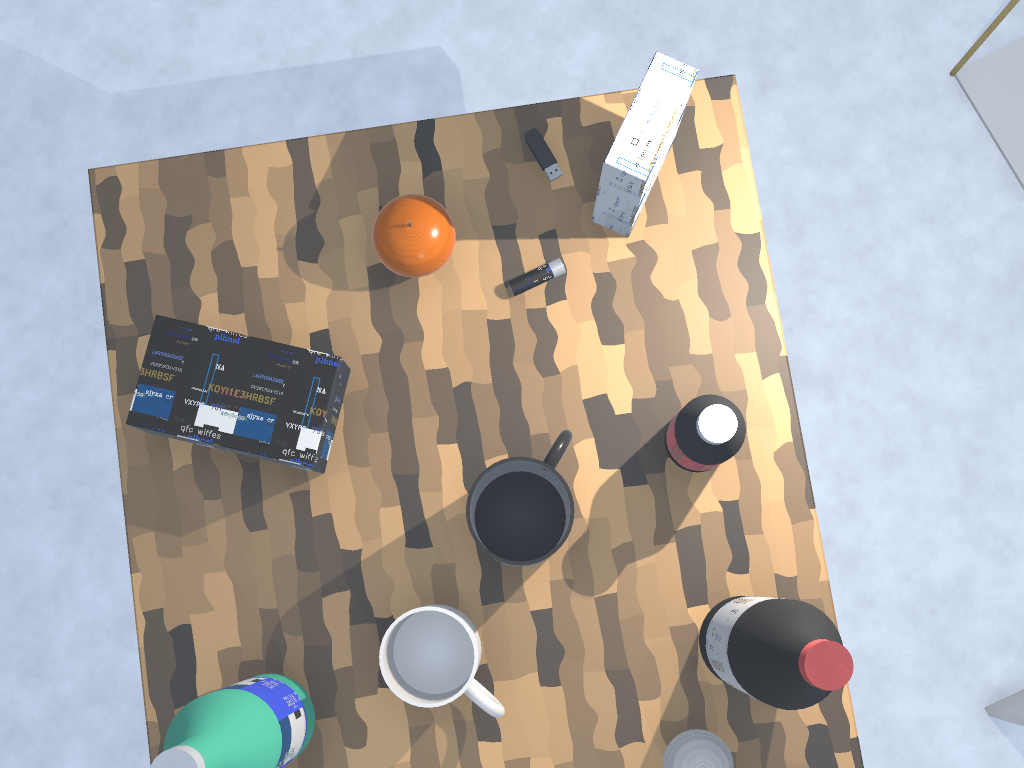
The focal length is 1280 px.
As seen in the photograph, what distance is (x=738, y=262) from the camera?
1.131 meters

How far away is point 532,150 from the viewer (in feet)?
3.736

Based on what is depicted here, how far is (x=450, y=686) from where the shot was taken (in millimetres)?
1074

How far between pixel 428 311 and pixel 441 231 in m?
0.082

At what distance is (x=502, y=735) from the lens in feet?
3.516

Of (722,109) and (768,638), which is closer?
(768,638)

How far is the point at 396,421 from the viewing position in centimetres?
111.2

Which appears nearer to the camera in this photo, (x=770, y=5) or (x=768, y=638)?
(x=768, y=638)

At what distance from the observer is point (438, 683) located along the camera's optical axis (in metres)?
1.074

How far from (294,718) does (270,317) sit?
348 millimetres

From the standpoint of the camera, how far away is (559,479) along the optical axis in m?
0.997

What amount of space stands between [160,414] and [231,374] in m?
0.066

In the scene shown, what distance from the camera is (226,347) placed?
3.461ft

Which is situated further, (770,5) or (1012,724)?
(770,5)

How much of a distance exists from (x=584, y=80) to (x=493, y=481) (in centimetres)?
120.4

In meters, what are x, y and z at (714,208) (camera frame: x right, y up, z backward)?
(0.180, 0.156, -1.138)

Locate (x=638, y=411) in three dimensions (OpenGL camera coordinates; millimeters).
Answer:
(110, -24, -1112)
